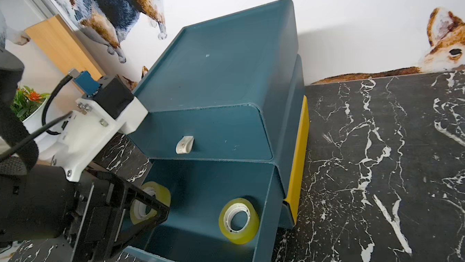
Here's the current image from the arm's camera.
The width of the yellow-green tape roll at (x=238, y=205) is 5 centimetres.
The yellow-green tape roll at (x=238, y=205) has a depth from the camera of 29 centimetres.
